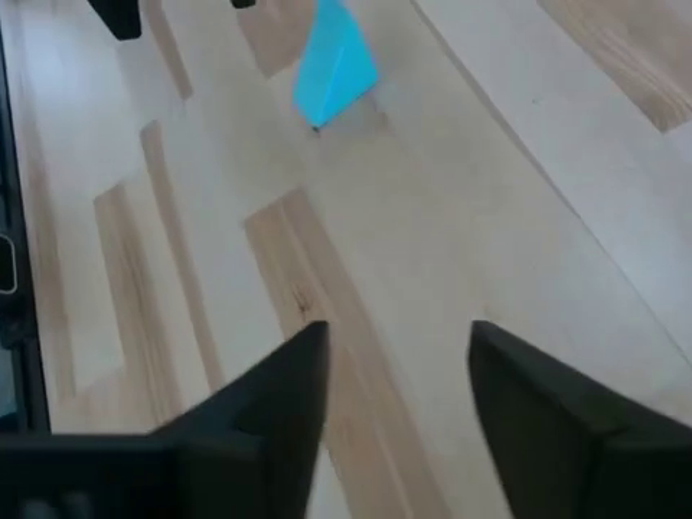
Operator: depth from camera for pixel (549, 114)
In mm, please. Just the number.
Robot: 198
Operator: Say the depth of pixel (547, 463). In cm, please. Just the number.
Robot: 7.0
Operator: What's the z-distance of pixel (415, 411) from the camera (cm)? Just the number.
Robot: 18.3
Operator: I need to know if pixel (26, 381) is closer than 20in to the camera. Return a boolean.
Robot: true
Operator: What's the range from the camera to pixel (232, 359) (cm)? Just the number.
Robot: 22.2
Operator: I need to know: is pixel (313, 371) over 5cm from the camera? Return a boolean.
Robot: true
